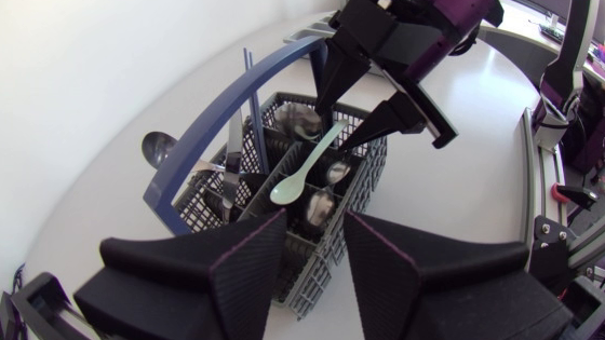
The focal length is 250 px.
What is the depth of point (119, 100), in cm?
50.2
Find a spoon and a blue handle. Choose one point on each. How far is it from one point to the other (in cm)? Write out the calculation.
Spoon: pixel (296, 119), depth ≈ 26.3 cm
Blue handle: pixel (192, 143), depth ≈ 13.1 cm
Offset in the image plane ≈ 6.0 cm
Depth offset = 26.3 - 13.1 = 13.2 cm
Distance = √(offset in the image plane² + depth offset²) = √(6.0² + 13.2²) = 14.5 cm
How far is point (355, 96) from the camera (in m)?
0.486
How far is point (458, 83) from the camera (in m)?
0.494
